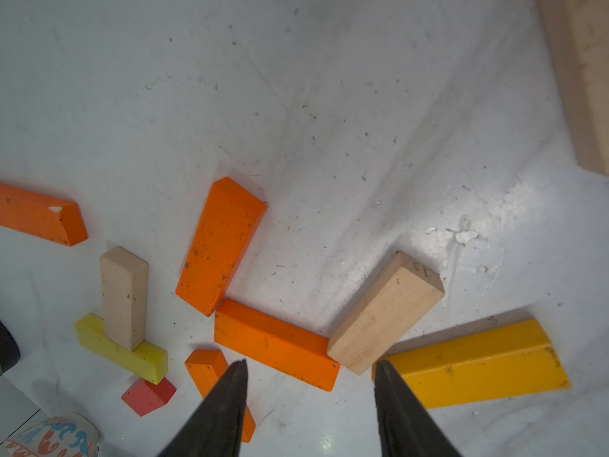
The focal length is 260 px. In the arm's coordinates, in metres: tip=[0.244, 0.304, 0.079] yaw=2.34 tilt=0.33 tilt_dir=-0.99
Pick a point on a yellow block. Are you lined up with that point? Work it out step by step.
Yellow block: at (504, 362)
Going straight down, the gripper lands at: (346, 280)
Gap right in the image ≈ 0.080 m
Gap up in the image ≈ -0.019 m
Image right, in the arm's axes = (cos(yaw), sin(yaw)) = (cos(2.34), sin(2.34)) = (-0.696, 0.718)
Image up, in the arm's axes = (-sin(yaw), cos(yaw)) = (-0.718, -0.696)
Move = gap right × image right + gap up × image up = 0.080 × (-0.696, 0.718) + (-0.019) × (-0.718, -0.696) = (-0.042, 0.071) m
Goal = tip + move = (0.244, 0.304) + (-0.042, 0.071) = (0.202, 0.375) m
Distance to move = √((-0.042)² + 0.071²) = 0.082 m
Lined up (within 0.02 m)? 0.082 ≥ 0.02, so no
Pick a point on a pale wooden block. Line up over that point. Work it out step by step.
Pale wooden block: at (405, 292)
Going straight down, the gripper lands at: (346, 280)
Gap right in the image ≈ 0.031 m
Gap up in the image ≈ 0.009 m, ignoring height (the point only appears below the landing spot because of the viewpoint)
Image right, in the arm's axes = (cos(yaw), sin(yaw)) = (cos(2.34), sin(2.34)) = (-0.696, 0.718)
Image up, in the arm's axes = (-sin(yaw), cos(yaw)) = (-0.718, -0.696)
Move = gap right × image right + gap up × image up = 0.031 × (-0.696, 0.718) + 0.009 × (-0.718, -0.696) = (-0.028, 0.016) m
Goal = tip + move = (0.244, 0.304) + (-0.028, 0.016) = (0.216, 0.320) m
Distance to move = √((-0.028)² + 0.016²) = 0.032 m
Lined up before the move (within 0.02 m)? 0.032 ≥ 0.02, so no
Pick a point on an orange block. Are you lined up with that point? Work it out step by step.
Orange block: at (43, 216)
Going straight down, the gripper lands at: (346, 280)
Gap right in the image ≈ -0.220 m
Gap up in the image ≈ 0.018 m
Image right, in the arm's axes = (cos(yaw), sin(yaw)) = (cos(2.34), sin(2.34)) = (-0.696, 0.718)
Image up, in the arm's axes = (-sin(yaw), cos(yaw)) = (-0.718, -0.696)
Move = gap right × image right + gap up × image up = -0.220 × (-0.696, 0.718) + 0.018 × (-0.718, -0.696) = (0.140, -0.170) m
Goal = tip + move = (0.244, 0.304) + (0.140, -0.170) = (0.384, 0.134) m
Distance to move = √(0.140² + (-0.170)²) = 0.220 m
Lined up (within 0.02 m)? 0.220 ≥ 0.02, so no
